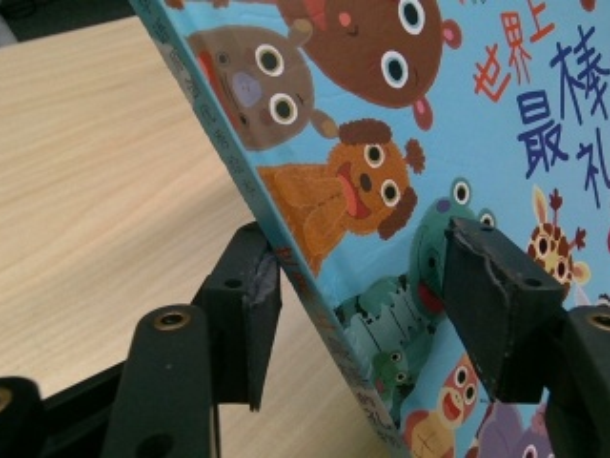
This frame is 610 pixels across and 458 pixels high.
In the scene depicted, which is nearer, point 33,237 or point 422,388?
point 422,388

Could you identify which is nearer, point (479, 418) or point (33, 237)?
point (479, 418)

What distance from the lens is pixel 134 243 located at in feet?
0.802

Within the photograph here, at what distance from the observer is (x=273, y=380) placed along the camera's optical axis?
19.5 cm

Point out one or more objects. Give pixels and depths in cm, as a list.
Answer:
- book (498,123): 12.5 cm

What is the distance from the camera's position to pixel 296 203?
0.083 metres

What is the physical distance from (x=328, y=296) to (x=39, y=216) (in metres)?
0.235

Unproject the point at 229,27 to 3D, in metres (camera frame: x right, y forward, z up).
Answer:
(-0.014, 0.077, 0.037)

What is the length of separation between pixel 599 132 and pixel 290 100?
0.156 metres

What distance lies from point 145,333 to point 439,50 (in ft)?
0.311

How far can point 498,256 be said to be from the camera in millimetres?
79

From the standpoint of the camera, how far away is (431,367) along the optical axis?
101 mm

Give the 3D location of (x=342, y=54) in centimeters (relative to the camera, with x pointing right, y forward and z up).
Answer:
(0.8, 8.9, 3.8)

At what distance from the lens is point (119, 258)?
0.237m

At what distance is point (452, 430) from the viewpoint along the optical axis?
4.19 inches

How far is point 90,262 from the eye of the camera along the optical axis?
23.5cm

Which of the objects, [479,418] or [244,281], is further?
[479,418]

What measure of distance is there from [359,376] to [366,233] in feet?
0.106
